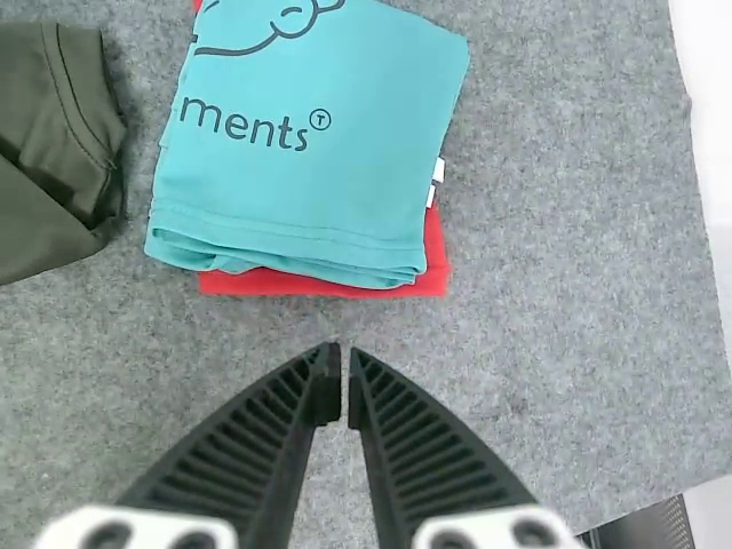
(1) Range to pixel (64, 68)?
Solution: I'd estimate 27.3 cm.
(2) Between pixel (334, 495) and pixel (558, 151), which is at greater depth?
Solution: Looks like pixel (558, 151).
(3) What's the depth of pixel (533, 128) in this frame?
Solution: About 36.5 cm from the camera.
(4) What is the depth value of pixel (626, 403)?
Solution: Somewhere near 38.3 cm.
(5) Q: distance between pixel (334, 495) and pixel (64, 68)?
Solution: My estimate is 28.3 cm.
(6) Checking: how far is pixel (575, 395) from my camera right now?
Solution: Maybe 36.9 cm.
